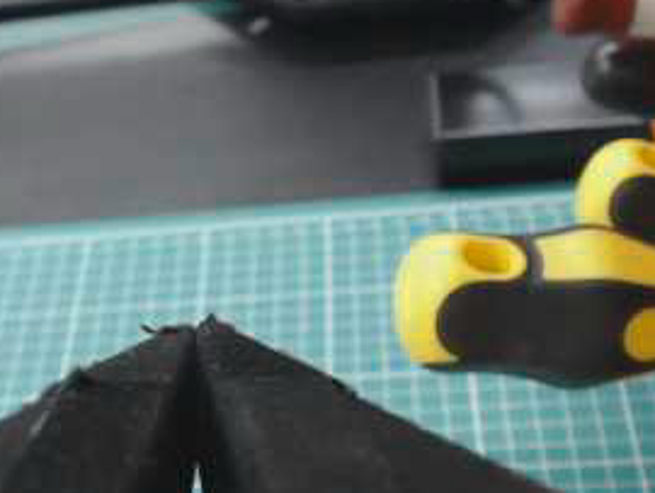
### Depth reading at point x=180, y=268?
59.1cm.

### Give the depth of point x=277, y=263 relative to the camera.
58.7cm.

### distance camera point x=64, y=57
73.1cm.

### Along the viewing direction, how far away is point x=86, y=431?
11.0cm.

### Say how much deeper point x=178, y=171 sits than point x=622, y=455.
15.3cm.

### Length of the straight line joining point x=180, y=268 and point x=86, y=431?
48.2cm.

